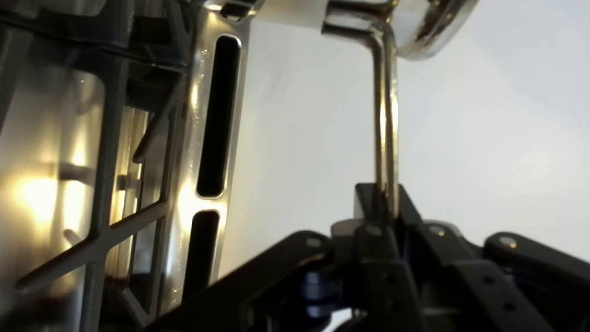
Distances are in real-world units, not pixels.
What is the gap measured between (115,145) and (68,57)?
5.0cm

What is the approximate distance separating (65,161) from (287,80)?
0.197 m

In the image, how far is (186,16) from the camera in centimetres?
31.0

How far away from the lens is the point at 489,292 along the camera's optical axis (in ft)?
0.299

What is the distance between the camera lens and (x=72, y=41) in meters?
0.215

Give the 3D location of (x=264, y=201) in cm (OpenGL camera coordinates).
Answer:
(-2.9, -3.4, -41.0)

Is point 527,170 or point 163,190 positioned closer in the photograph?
point 163,190

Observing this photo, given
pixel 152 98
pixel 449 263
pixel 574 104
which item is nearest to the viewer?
pixel 449 263

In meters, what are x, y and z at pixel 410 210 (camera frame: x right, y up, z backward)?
(0.038, -0.015, -0.140)

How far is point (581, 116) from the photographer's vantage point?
393 mm

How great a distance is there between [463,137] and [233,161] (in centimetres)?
21.5

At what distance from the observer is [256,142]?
403mm

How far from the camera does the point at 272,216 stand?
0.412m

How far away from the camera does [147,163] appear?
33.9 cm

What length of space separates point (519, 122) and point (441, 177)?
3.41 inches

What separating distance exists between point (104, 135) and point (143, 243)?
5.97 inches

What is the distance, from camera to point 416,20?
0.123 m

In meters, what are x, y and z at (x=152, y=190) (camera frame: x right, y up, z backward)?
(-0.114, -0.020, -0.344)

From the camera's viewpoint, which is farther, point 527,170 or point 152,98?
point 527,170

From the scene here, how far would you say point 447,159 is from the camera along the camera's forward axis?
40.2 cm

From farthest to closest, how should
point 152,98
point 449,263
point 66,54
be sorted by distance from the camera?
point 152,98 → point 66,54 → point 449,263

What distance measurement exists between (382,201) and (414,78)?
28.3 centimetres
